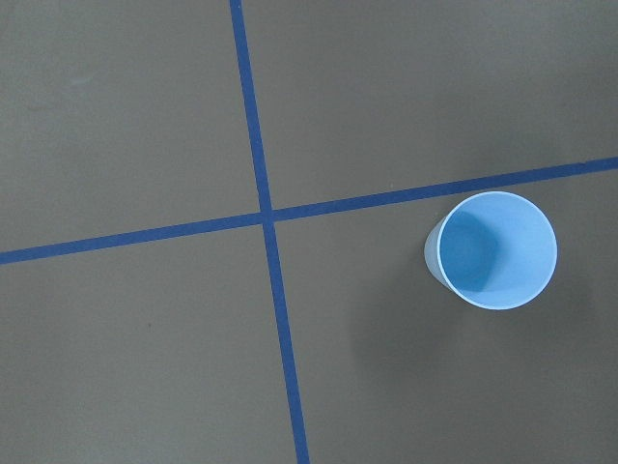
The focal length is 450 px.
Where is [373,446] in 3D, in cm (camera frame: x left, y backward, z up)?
(-5.3, -37.2, -17.6)

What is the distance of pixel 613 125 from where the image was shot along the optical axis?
14.87 inches

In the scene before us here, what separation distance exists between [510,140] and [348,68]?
151mm

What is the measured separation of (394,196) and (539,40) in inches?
7.21

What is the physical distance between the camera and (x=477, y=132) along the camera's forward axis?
38.0 centimetres

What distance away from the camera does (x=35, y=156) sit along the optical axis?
0.39m

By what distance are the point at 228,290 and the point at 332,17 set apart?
9.88 inches

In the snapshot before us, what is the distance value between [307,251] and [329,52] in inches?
6.79

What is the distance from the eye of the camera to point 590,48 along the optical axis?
0.38 meters

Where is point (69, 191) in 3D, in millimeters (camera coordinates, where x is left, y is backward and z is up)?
(207, -386, 36)

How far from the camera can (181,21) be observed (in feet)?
1.28

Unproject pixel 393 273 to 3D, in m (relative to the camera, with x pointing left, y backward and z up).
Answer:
(-0.071, -0.378, -0.033)

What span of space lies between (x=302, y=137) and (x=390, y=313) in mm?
167

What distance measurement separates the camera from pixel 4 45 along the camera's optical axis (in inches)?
15.45

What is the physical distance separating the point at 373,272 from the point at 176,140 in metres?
0.20

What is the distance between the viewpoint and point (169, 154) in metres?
0.39

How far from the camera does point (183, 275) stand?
38.1 cm

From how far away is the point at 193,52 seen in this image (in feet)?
1.28
